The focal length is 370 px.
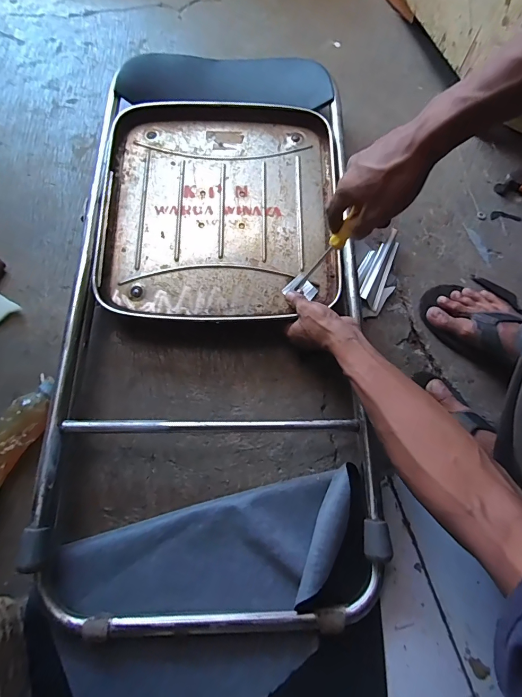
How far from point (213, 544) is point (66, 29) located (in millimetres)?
1055

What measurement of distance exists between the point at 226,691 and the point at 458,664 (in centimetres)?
27.1

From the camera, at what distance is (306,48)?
2.512ft

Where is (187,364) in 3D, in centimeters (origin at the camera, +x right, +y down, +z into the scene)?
(-11.3, 2.1, 57.6)

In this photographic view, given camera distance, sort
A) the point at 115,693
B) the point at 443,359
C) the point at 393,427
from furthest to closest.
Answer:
the point at 443,359, the point at 115,693, the point at 393,427

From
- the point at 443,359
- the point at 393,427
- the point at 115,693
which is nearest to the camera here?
the point at 393,427

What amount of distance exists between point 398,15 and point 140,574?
1214 mm

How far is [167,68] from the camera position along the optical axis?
0.670 meters

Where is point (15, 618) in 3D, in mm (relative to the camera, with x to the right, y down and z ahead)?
(-280, 303, 455)

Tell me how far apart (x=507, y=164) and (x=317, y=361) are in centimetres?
58.1

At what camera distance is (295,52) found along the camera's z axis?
0.759m

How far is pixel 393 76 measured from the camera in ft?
2.494

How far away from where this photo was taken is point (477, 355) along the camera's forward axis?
583 mm

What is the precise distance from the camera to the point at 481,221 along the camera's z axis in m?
0.669

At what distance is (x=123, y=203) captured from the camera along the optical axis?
1.923ft

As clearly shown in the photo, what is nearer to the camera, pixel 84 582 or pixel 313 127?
pixel 84 582

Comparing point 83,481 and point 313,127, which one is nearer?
point 83,481

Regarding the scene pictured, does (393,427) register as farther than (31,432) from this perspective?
No

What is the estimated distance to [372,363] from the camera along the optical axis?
44.8cm

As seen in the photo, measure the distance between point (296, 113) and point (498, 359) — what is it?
52.1 centimetres

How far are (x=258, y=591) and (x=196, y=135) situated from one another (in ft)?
2.256

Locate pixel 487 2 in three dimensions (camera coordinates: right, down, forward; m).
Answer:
(0.404, -0.616, 0.595)

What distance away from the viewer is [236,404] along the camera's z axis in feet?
1.850
